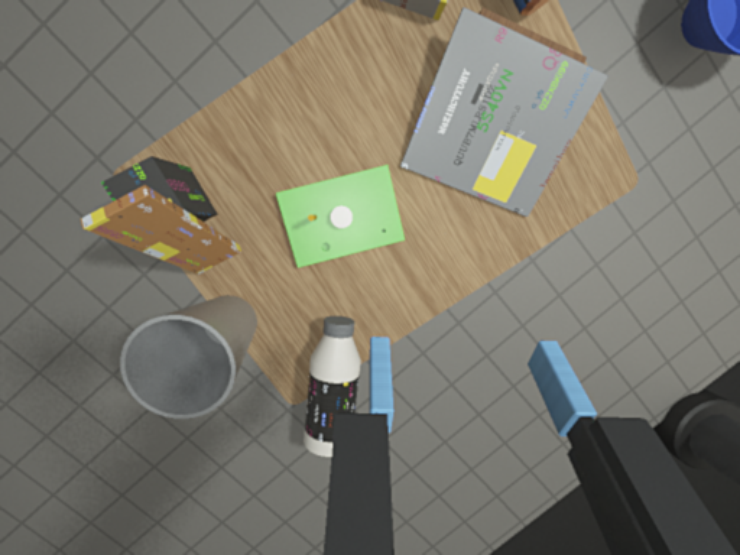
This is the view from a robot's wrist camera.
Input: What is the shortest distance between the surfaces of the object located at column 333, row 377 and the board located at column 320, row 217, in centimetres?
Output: 5.4
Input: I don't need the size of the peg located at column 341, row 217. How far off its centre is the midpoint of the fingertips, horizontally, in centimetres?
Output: 6.7
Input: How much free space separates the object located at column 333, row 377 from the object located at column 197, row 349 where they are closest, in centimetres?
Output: 5.8
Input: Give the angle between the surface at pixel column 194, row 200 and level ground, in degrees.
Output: 90
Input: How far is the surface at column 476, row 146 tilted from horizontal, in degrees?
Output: 14
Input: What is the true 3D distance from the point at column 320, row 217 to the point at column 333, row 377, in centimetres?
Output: 15.2
